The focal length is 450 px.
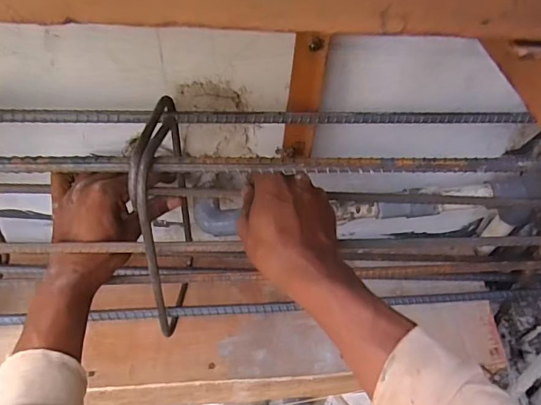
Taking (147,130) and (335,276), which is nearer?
(335,276)

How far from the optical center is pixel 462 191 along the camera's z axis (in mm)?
487

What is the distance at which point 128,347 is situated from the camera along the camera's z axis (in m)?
0.510

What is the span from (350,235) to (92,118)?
14.37 inches

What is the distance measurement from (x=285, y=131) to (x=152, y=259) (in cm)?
19.9

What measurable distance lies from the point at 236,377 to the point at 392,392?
0.261m

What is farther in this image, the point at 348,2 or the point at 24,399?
the point at 24,399

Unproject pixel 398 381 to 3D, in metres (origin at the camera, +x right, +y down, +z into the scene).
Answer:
(0.078, 0.109, 0.269)

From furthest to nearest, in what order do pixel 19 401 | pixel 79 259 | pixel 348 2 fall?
pixel 79 259, pixel 19 401, pixel 348 2

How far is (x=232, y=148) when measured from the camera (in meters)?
0.495

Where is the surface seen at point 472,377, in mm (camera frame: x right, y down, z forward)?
(121, 104, 261)

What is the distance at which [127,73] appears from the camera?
428mm

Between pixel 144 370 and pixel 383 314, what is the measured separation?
12.08 inches

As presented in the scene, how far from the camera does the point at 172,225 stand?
0.592m

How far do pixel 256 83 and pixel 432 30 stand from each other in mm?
372

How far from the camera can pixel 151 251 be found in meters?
0.375

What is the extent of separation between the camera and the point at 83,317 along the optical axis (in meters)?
0.382

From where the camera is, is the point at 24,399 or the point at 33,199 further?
the point at 33,199

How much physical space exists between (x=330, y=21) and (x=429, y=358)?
0.806 ft

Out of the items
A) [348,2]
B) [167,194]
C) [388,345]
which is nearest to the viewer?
[348,2]

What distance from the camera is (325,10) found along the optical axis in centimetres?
8.1

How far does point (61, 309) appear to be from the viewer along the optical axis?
1.192 feet

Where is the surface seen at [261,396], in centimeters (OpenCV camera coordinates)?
(-1.0, 22.3, 51.8)
